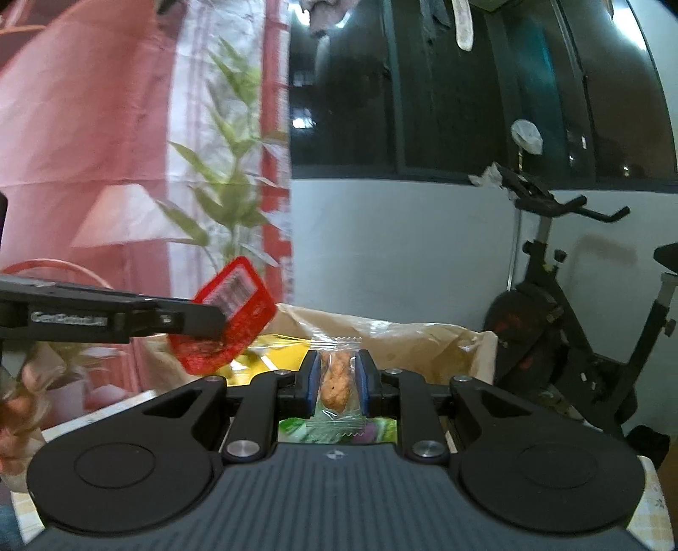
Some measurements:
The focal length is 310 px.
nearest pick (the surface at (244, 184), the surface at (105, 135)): the surface at (105, 135)
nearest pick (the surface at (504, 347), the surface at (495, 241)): the surface at (504, 347)
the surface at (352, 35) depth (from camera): 1.24 metres
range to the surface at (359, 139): 1.37 metres
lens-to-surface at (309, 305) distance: 1.25 metres
